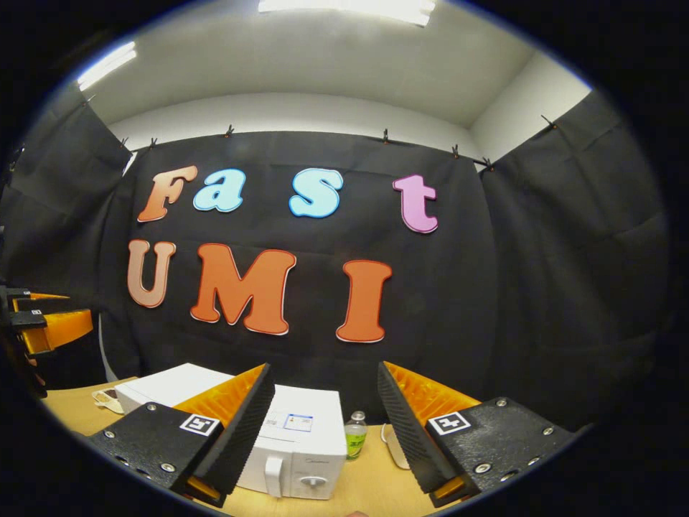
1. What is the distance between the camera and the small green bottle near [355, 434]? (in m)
Maybe 0.379 m.
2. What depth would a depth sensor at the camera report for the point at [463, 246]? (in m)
Its depth is about 0.810 m.
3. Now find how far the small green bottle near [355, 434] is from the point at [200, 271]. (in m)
Around 0.721 m, point to point.
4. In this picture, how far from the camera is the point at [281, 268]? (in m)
Depth: 0.717 m.
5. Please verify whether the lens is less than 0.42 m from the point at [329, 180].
No
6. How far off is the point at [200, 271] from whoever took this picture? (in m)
Maybe 0.654 m.
